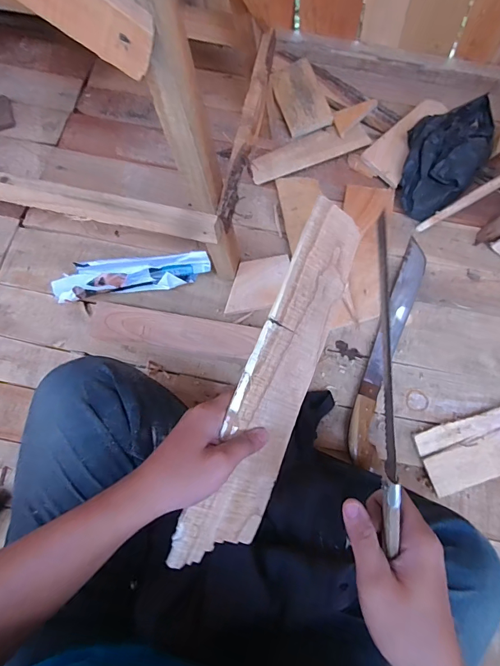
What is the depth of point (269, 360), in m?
0.372
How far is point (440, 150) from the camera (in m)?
0.725
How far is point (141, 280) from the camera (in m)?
0.662
